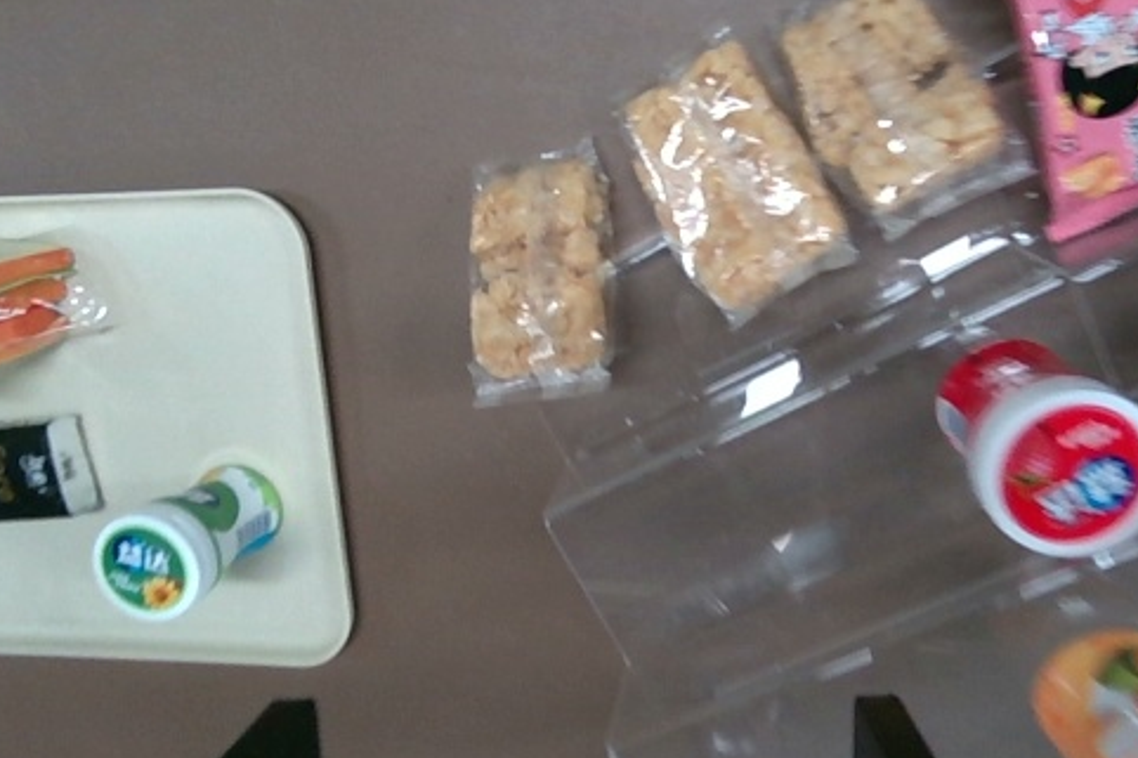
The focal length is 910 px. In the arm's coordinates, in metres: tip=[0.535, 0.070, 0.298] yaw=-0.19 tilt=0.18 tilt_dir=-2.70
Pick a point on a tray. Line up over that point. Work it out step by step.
Tray: at (204, 374)
Going straight down, the gripper lands at: (724, 357)
Offset right in the picture: about -0.281 m
Offset up in the picture: about -0.010 m
Picture right, in the arm's axes = (cos(yaw), sin(yaw)) = (cos(-0.19), sin(-0.19)) = (0.982, -0.189)
Picture up, in the arm's axes = (-sin(yaw), cos(yaw)) = (0.189, 0.982)
Move = offset right * picture right + offset up * picture up = -0.281 * (0.982, -0.189) + (-0.010) * (0.189, 0.982) = (-0.278, 0.043) m
New position = tip + move = (0.535, 0.070) + (-0.278, 0.043) = (0.257, 0.113) m
Distance to move = sqrt((-0.278)^2 + 0.043^2) = 0.281 m
Lined up before moving (within 0.02 m)? 0.281 >= 0.02, so no
